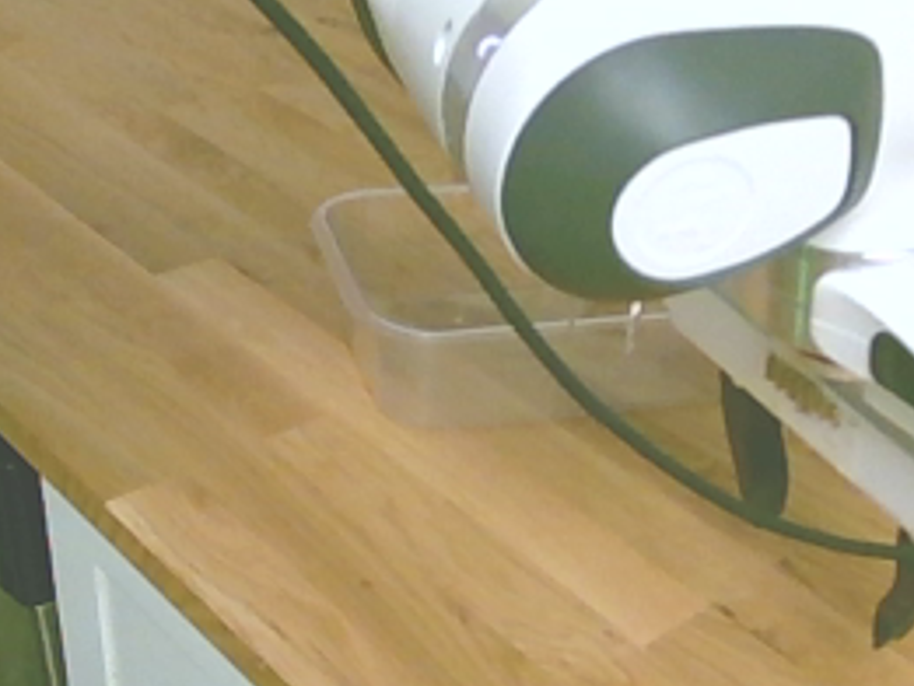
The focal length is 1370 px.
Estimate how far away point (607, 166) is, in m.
0.349
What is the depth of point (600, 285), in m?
0.379
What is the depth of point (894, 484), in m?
0.494
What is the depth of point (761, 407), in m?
0.574
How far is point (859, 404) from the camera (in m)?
0.494
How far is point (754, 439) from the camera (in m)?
0.589
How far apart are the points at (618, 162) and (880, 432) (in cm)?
18.5
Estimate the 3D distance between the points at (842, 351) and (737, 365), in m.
0.110
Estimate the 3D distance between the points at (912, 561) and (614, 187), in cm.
23.7
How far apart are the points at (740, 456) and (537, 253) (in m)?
0.258
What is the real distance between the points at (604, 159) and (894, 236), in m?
0.118
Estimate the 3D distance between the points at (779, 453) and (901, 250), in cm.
18.8
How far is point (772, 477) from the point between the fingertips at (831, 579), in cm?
5.3
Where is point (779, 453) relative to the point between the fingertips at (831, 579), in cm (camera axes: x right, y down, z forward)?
-2.6, -5.6, -1.1
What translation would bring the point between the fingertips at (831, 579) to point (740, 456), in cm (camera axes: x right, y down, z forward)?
-4.2, -5.5, -0.5
